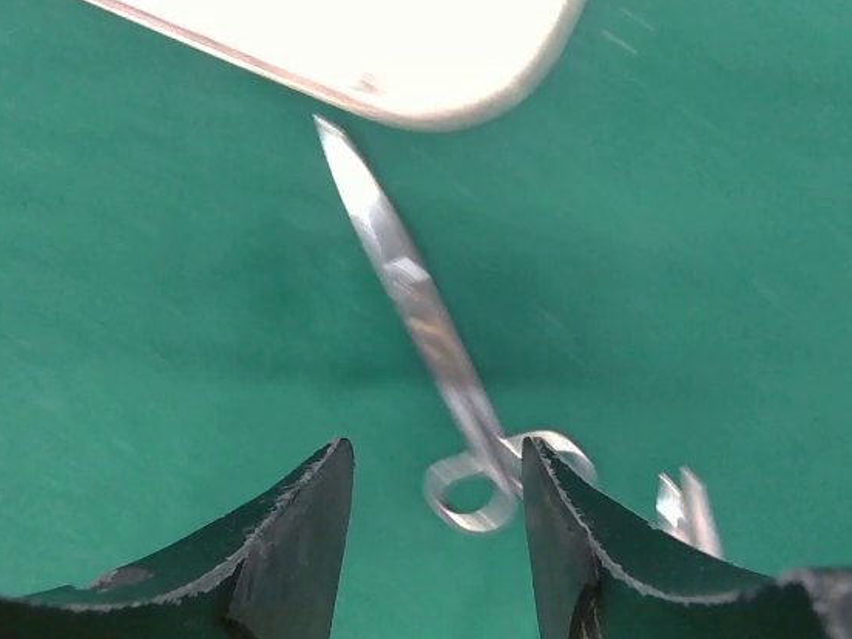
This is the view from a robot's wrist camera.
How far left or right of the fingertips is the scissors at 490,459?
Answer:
That's 0.6 inches right.
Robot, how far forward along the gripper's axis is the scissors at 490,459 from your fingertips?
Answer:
0.9 inches along the approach axis.
